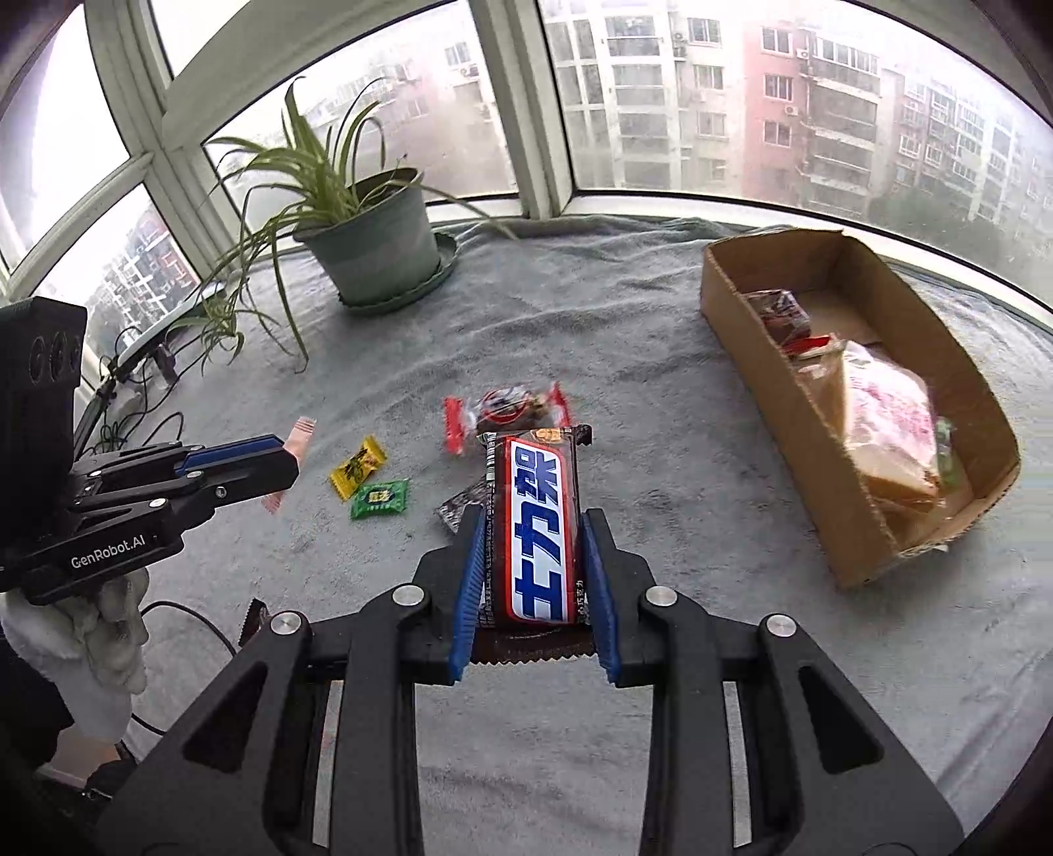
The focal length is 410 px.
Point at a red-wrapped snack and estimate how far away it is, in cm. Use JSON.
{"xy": [510, 408], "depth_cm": 24.6}
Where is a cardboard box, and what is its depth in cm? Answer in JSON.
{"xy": [849, 292], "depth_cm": 27.2}
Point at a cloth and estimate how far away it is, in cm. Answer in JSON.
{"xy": [532, 756], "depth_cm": 14.9}
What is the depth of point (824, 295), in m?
0.287
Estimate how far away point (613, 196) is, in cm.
42.3
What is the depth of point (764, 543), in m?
0.191
